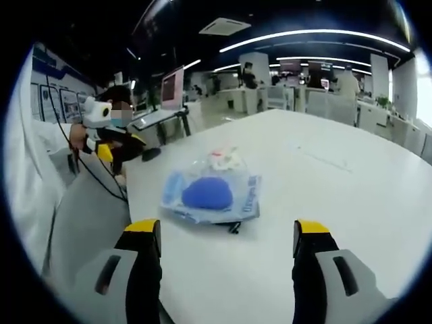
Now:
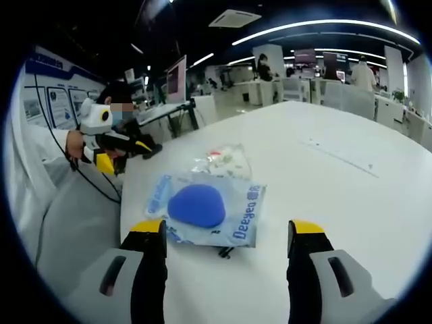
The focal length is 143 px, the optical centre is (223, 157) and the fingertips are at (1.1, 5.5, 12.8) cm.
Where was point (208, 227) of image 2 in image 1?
[220, 208]
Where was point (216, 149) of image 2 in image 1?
[216, 151]
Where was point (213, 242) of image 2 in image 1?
[227, 218]
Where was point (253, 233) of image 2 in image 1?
[257, 207]
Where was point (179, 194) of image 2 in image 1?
[192, 186]
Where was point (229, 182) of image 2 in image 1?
[233, 174]
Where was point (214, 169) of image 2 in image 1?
[217, 167]
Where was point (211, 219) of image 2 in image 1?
[222, 202]
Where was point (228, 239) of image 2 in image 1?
[238, 214]
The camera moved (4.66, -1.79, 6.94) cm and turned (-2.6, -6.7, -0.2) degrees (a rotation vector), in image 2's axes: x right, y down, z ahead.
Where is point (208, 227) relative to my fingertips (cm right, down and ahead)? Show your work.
Match in image 1: (220, 208)
Lens distortion: small
Without the rotation = (220, 208) rotated by (2.6, 6.7, 0.2) degrees = (237, 201)
Disparity in x = 237 − 208 = 29 px
Pixels from centre = 237 − 223 = 14 px
Depth = (focal length × move right − pixels from centre × move ahead) ÷ disparity = (143 × 4.66 − 14 × 6.94) ÷ 29 = (666.38 − 97.16) ÷ 29 = 569.22 ÷ 29 = 19.6 cm
Right of the camera ≈ -2.2 cm
Down from the camera ≈ 10.6 cm
Offset = (right, down, depth) − fingertips = (-2.2, 10.6, 19.6) − (1.1, 5.5, 12.8) = (-3.3, 5.1, 6.8) cm
If I closed now, would that point be between the fingertips? no
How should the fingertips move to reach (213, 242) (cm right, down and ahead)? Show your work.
Match in image 1: (227, 218)
Lens distortion: too large to triangulate
Depth ≈ 16.4 cm
Right of the camera ≈ -1.3 cm
Down from the camera ≈ 11.2 cm
Offset = (right, down, depth) − fingertips = (-1.3, 11.2, 16.4) − (1.1, 5.5, 12.8) = (-2.4, 5.7, 3.6) cm
If I closed now, would that point be between the fingertips? no
